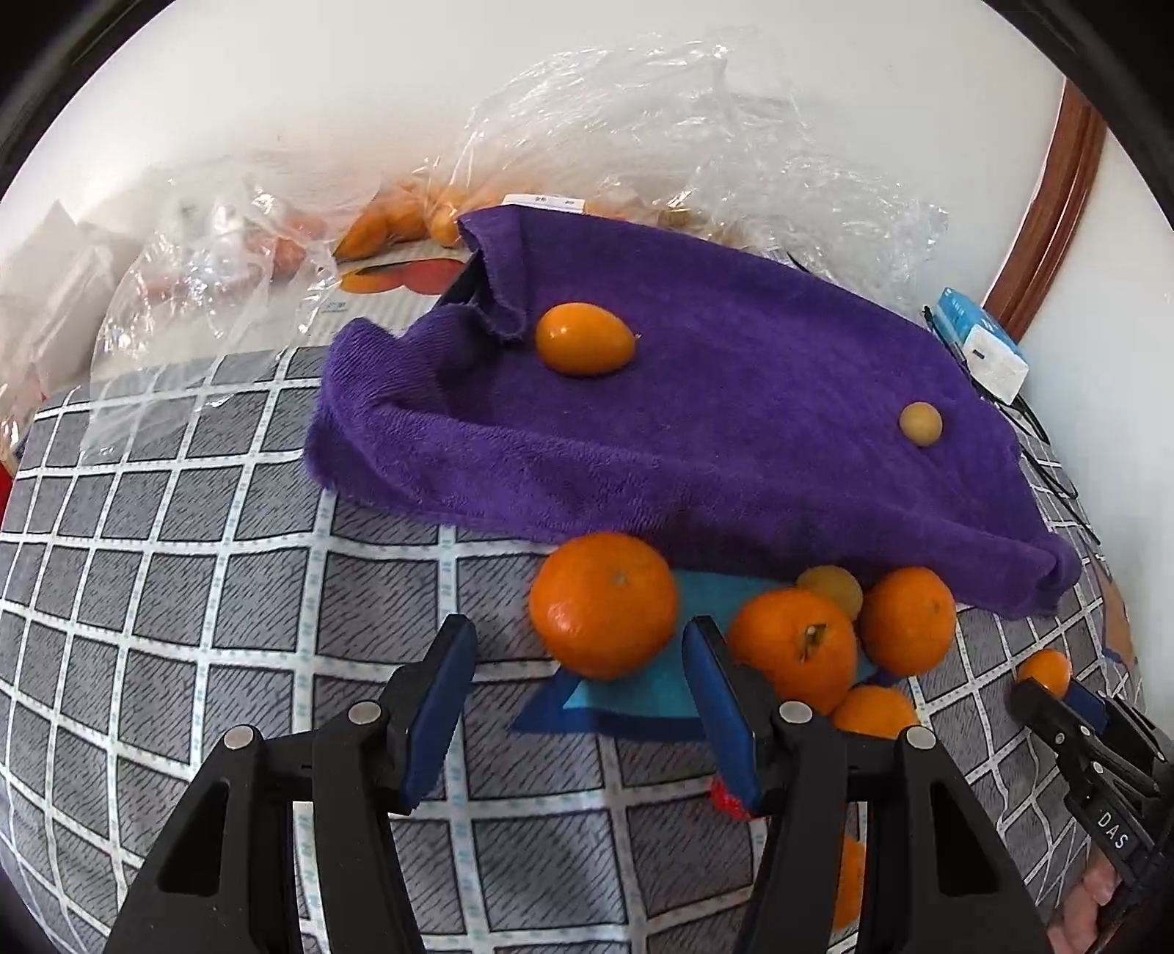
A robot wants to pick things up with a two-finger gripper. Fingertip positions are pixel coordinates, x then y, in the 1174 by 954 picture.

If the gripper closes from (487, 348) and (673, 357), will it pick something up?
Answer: No

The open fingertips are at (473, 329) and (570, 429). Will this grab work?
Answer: No

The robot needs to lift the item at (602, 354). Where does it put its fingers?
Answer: [[515, 362], [650, 357]]

